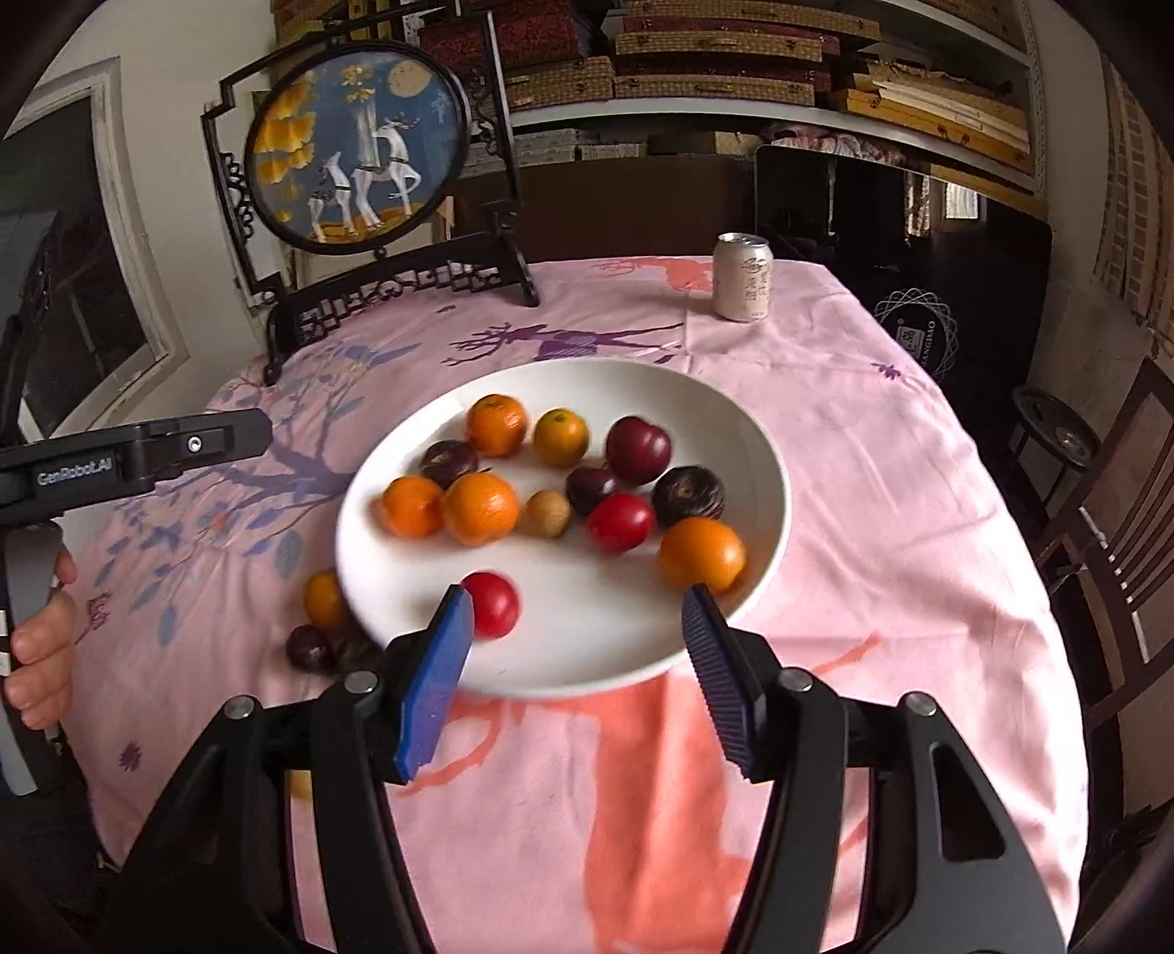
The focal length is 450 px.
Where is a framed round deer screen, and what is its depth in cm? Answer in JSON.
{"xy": [359, 147], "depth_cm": 40.4}
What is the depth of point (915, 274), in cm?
84.6
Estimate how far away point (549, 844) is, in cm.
13.7
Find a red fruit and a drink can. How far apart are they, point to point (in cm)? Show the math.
Red fruit: at (491, 604), depth ≈ 19.0 cm
Drink can: at (742, 277), depth ≈ 41.2 cm
Gap in the image plane ≈ 33.4 cm
Depth gap = 41.2 - 19.0 = 22.2 cm
Straight-line distance = √(gap in the image plane² + depth gap²) = √(33.4² + 22.2²) = 40.1 cm
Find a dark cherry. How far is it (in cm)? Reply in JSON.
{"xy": [310, 648], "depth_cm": 18.5}
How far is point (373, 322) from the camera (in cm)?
57.1
